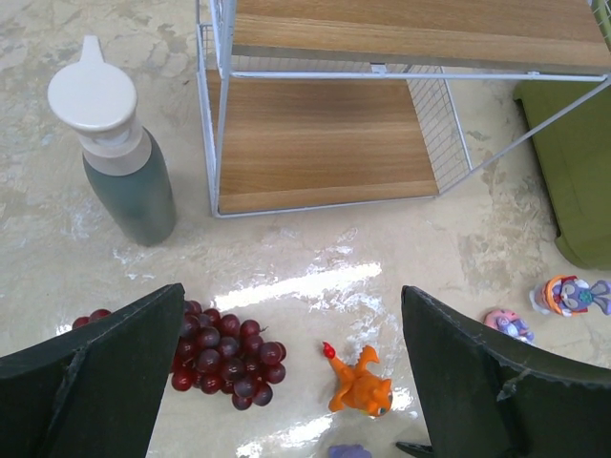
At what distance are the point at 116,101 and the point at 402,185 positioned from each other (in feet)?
1.16

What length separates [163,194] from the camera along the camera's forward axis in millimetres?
325

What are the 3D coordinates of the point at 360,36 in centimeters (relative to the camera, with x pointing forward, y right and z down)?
(22.4, 3.0, -11.8)

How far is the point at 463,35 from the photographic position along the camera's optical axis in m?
0.25

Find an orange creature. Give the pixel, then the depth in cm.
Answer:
(361,382), 37.3 cm

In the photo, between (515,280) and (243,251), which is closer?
(243,251)

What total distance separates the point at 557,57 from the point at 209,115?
0.33m

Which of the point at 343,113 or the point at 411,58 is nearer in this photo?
the point at 411,58

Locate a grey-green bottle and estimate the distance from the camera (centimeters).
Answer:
(119, 157), 25.7 centimeters

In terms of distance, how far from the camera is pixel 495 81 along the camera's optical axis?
615 mm

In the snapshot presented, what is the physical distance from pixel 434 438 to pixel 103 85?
0.808 feet

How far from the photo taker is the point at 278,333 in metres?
0.41

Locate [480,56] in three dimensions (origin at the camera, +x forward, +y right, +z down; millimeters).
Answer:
(244, 112, -116)

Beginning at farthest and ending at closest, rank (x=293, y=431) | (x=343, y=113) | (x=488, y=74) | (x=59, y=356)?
(x=343, y=113), (x=293, y=431), (x=488, y=74), (x=59, y=356)

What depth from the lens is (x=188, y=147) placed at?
0.44 metres

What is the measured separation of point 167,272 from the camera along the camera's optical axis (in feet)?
1.30

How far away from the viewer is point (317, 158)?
461mm

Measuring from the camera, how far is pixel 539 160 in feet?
1.86

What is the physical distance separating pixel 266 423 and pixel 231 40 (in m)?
0.35
